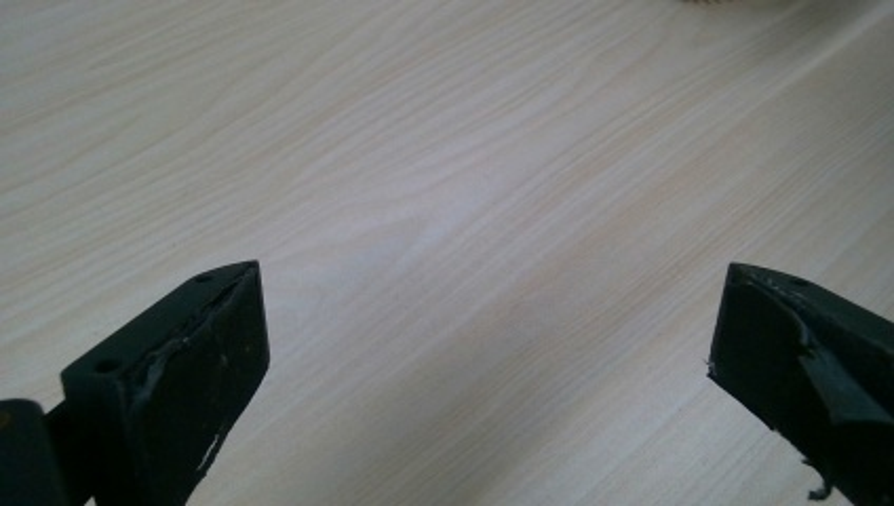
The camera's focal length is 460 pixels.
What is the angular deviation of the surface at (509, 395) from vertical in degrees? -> 90
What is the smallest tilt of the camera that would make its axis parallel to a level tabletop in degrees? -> 66
